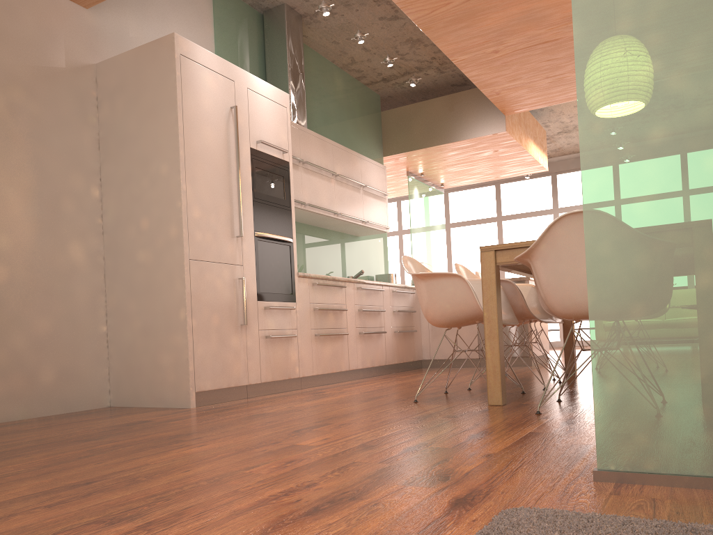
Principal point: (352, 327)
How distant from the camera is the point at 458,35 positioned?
16.5ft

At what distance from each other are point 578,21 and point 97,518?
1654 mm

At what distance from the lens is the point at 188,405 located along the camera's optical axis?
3.70 m

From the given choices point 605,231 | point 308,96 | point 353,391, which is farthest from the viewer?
point 308,96

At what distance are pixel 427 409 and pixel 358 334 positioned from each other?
8.09ft

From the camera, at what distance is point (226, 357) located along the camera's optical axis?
13.1 feet

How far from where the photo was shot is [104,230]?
4058 millimetres

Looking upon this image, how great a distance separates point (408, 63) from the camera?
22.5 feet

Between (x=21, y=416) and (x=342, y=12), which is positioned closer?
(x=21, y=416)

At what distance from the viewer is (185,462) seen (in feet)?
6.56

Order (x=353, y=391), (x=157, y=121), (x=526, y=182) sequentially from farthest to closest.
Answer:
(x=526, y=182) > (x=353, y=391) > (x=157, y=121)

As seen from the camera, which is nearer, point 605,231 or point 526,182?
point 605,231

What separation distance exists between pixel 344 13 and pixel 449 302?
372cm

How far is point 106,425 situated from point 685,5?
2.88m

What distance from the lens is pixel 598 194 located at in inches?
59.3

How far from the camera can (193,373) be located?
372 cm

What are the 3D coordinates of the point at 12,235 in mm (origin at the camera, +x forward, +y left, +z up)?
(3525, 1949, 524)

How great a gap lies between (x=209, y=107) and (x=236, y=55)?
165 cm

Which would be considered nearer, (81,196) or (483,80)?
(81,196)

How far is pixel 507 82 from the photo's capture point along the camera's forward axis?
6.01 meters

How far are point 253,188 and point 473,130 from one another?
377cm

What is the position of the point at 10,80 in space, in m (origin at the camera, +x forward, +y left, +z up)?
(3.56, 1.98, 1.43)

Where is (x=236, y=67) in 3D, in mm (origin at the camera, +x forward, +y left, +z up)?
(4214, 792, 1777)
